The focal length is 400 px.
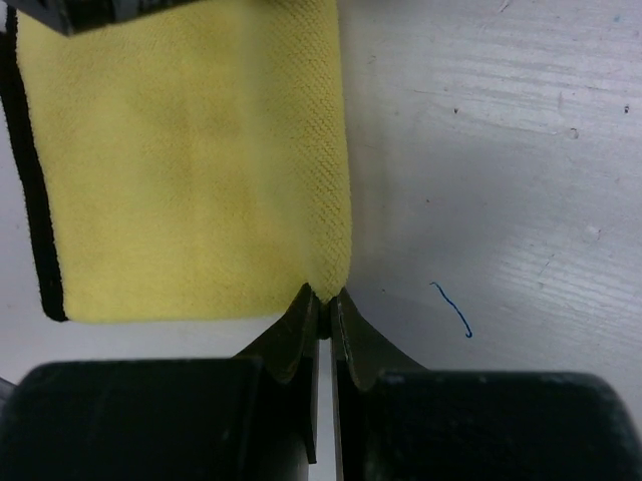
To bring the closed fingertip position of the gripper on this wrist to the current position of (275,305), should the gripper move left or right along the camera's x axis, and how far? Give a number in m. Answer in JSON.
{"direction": "left", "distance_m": 0.020}

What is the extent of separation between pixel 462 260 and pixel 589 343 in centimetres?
4.8

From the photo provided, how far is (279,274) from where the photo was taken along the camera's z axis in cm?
15.4

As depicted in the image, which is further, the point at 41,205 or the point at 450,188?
the point at 41,205

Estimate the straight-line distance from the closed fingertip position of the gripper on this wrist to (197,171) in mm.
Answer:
69

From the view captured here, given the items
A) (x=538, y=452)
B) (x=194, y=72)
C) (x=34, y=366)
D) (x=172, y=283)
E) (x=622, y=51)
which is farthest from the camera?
(x=34, y=366)

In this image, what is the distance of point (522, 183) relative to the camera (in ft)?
0.405

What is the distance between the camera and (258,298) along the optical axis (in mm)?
159

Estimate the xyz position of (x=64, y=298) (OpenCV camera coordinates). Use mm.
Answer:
(-124, 24, 184)

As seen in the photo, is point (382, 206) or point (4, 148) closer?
point (382, 206)

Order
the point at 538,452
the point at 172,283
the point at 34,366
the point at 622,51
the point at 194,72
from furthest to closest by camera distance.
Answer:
the point at 34,366, the point at 172,283, the point at 194,72, the point at 622,51, the point at 538,452

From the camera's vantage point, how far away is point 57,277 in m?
0.185

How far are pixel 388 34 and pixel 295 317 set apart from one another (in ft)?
0.308

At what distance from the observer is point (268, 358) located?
0.081 m

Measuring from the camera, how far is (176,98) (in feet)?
0.491

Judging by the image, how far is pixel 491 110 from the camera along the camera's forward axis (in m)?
0.122

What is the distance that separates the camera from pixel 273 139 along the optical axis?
0.440 feet

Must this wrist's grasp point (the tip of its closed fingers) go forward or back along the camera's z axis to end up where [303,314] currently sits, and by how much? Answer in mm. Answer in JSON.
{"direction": "back", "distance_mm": 40}

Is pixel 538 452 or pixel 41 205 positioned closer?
pixel 538 452

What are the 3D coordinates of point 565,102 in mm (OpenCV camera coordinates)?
(69, -42, 115)

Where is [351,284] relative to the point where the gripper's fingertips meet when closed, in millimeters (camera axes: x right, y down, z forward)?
(10, -4, 2)

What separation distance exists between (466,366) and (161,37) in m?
0.166

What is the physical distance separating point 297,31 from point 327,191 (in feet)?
0.167

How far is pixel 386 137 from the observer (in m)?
0.134

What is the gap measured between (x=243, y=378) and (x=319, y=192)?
101mm

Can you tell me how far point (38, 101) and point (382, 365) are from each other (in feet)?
0.597

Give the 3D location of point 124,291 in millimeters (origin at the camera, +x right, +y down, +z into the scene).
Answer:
(-91, 20, 175)
